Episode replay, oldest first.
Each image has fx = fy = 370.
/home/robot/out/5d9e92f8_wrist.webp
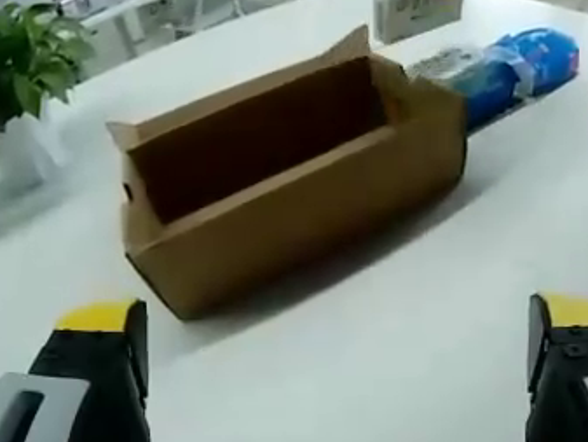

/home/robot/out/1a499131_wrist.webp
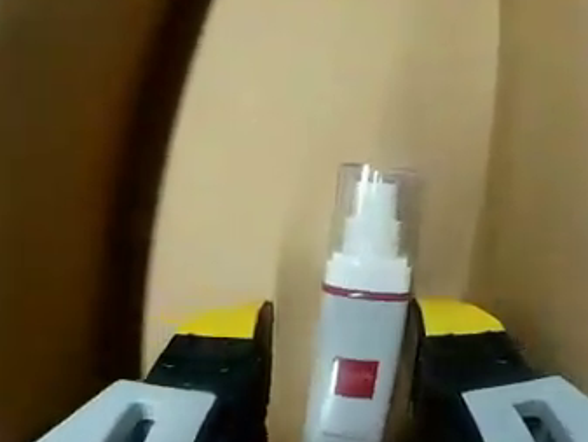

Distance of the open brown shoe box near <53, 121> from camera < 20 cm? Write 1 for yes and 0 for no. 1
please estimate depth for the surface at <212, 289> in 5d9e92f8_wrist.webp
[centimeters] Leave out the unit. 28.1
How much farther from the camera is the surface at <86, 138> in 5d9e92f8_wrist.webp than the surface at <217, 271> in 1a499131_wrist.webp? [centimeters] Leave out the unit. 47.3
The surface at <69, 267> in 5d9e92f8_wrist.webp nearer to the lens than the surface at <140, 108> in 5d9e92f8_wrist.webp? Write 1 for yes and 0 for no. 1
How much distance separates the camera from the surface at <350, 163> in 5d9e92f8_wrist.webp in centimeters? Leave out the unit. 25.8
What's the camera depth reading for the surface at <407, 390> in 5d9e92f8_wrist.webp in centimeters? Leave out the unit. 21.6
